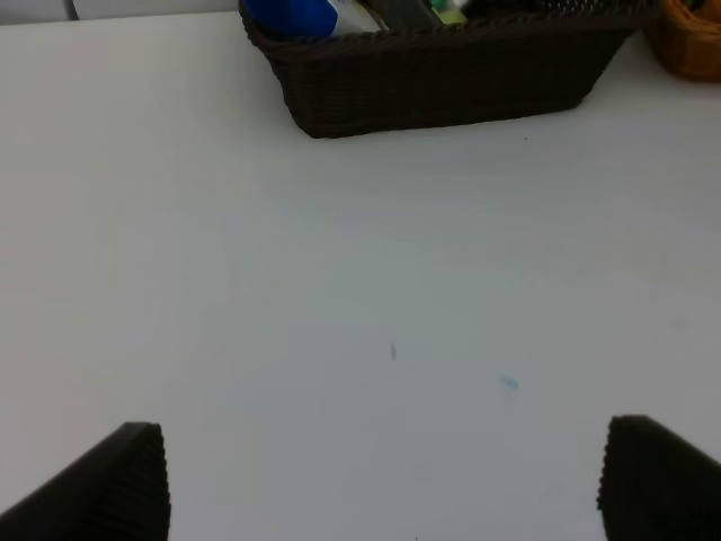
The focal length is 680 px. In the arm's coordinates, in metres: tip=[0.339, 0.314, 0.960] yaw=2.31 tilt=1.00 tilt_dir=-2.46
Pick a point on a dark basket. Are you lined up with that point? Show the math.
Dark basket: pixel (451, 79)
Where the gripper would land, going straight down: below the image
Offset right in the image: about 0.080 m
Offset up in the image: about 0.358 m
Image right, in the arm's axes = (cos(yaw), sin(yaw)) = (cos(2.31), sin(2.31)) = (-0.674, 0.739)
Image up, in the arm's axes = (-sin(yaw), cos(yaw)) = (-0.739, -0.674)
Move = offset right * image right + offset up * image up = 0.080 * (-0.674, 0.739) + 0.358 * (-0.739, -0.674) = (-0.318, -0.182) m
Goal = tip + move = (0.339, 0.314) + (-0.318, -0.182) = (0.021, 0.132) m
Distance to move = sqrt((-0.318)^2 + (-0.182)^2) = 0.366 m
Lined up (within 0.02 m)? 0.366 >= 0.02, so no
